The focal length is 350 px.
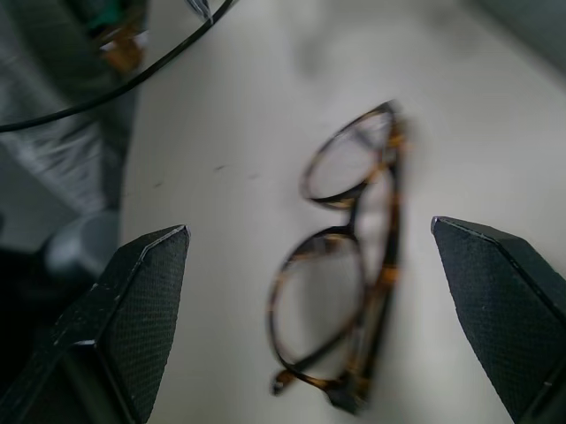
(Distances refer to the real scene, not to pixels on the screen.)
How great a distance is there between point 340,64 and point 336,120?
1.86 inches

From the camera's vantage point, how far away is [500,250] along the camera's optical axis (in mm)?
73

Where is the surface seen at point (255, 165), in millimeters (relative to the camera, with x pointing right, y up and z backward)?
(-13, 25, -197)

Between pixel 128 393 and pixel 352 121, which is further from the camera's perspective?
pixel 352 121

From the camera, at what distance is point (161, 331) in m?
0.078

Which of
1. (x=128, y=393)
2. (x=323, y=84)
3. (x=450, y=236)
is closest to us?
(x=128, y=393)

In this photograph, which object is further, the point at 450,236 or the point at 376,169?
the point at 376,169

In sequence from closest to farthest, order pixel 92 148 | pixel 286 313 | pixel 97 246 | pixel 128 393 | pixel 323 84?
pixel 128 393, pixel 286 313, pixel 323 84, pixel 97 246, pixel 92 148

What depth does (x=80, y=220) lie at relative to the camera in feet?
1.167

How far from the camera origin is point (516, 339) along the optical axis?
6.8 cm

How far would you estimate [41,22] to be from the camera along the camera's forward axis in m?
0.886

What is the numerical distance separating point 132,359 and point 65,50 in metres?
1.102

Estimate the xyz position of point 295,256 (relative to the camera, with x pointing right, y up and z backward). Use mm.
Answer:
(8, -21, -159)

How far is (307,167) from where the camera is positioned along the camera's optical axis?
0.604ft

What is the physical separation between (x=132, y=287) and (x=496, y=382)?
0.259 ft

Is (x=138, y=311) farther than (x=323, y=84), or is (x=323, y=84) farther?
(x=323, y=84)

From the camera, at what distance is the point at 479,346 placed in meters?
0.081

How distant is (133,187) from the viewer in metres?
0.219

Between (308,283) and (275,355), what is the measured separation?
0.032m

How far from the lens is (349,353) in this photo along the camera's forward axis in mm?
128

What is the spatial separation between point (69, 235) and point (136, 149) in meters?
0.166

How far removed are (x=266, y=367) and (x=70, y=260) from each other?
0.920ft

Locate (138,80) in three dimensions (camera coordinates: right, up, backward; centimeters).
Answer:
(-11.0, 10.2, -27.6)
